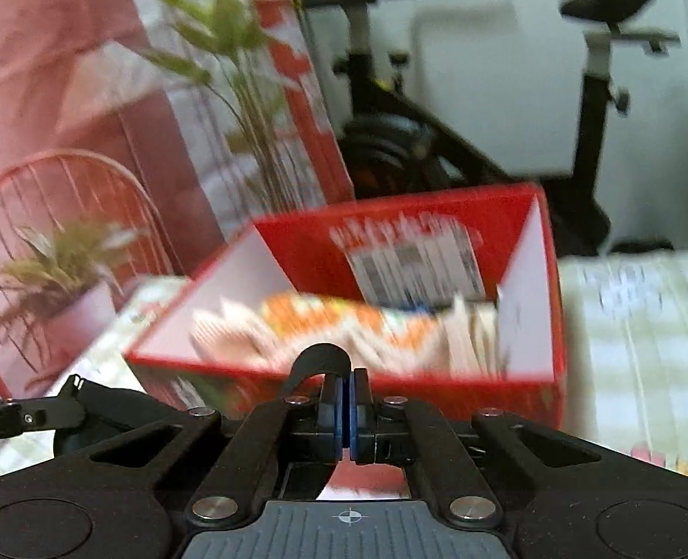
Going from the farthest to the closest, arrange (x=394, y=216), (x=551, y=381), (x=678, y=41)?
(x=678, y=41) → (x=394, y=216) → (x=551, y=381)

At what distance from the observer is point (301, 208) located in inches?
39.95

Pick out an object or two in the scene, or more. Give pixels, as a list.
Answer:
- box (535, 219)

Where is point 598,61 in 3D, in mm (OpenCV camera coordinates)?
(505, -434, 684)

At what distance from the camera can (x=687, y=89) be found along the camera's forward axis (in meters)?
0.772

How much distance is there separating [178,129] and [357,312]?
1.893 feet

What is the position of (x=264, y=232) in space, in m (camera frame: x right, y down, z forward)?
(-0.087, -0.052, 0.478)

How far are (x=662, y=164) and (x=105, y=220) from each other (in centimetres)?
131.2

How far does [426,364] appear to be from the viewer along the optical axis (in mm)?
298

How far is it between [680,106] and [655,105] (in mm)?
73

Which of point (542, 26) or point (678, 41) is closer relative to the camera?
point (678, 41)

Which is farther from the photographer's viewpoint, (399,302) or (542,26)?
(542,26)

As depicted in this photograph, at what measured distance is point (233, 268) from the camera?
1.430 ft

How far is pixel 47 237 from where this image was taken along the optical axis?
0.589 m

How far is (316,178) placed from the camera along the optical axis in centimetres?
103.1

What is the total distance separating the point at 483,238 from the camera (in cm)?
39.3

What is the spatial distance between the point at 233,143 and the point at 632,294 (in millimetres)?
764

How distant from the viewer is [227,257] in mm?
432
